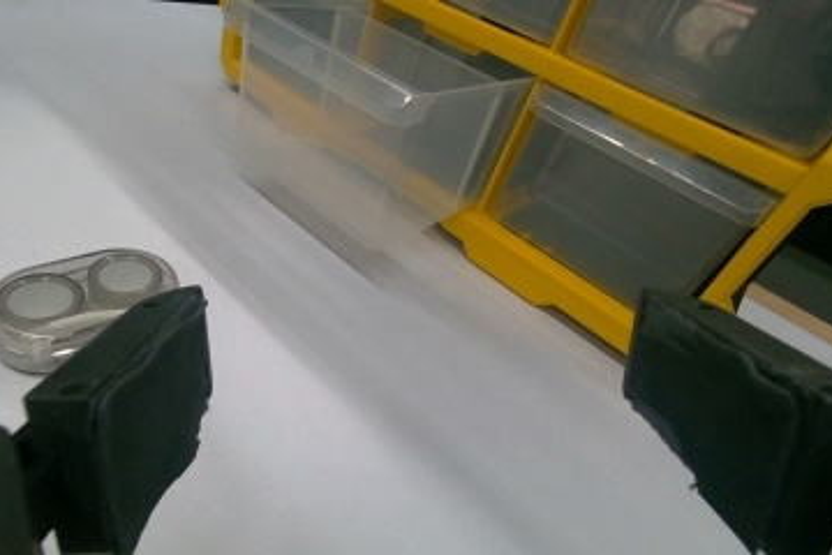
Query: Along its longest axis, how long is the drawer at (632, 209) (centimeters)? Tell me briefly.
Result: I make the drawer at (632, 209) about 10.9 cm.
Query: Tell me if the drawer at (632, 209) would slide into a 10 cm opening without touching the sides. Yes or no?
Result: Yes.
